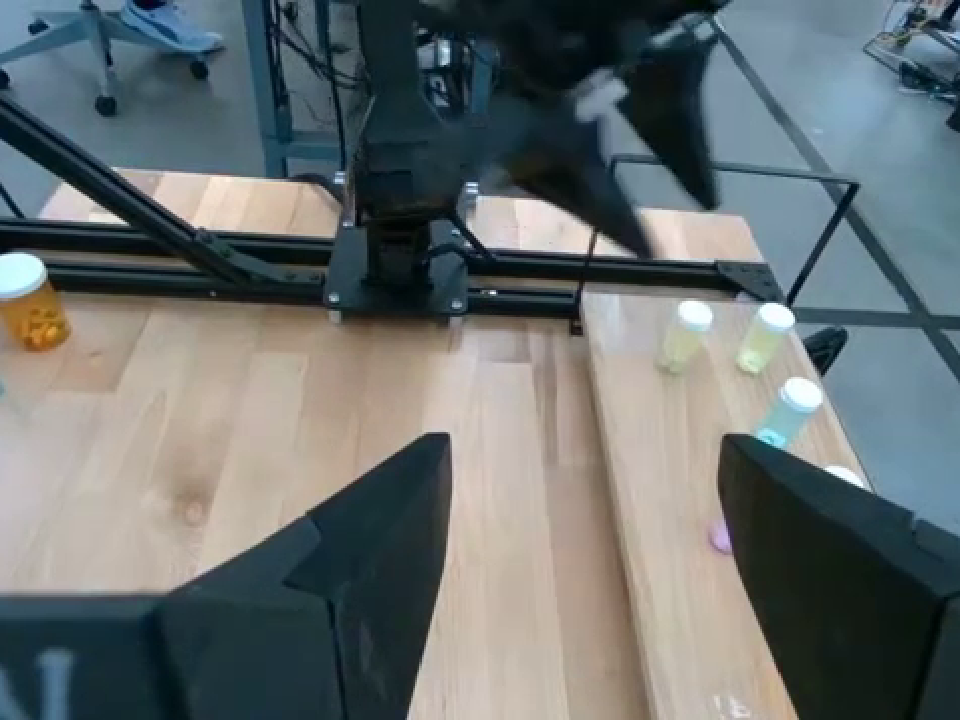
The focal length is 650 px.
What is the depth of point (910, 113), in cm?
316.7
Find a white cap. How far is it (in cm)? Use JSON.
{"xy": [11, 275], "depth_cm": 47.6}
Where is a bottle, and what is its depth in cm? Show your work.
Location: (773, 321)
Endpoints: (742, 369), (783, 305)
Size in the image = √((783 - 742)² + (369 - 305)²) = 76 px
Real size ≈ 6.4 cm
Depth = focal length · real size / size in the image = 650 · 6.4 / 76 = 54.7 cm
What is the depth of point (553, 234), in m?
0.710
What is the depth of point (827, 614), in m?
0.075
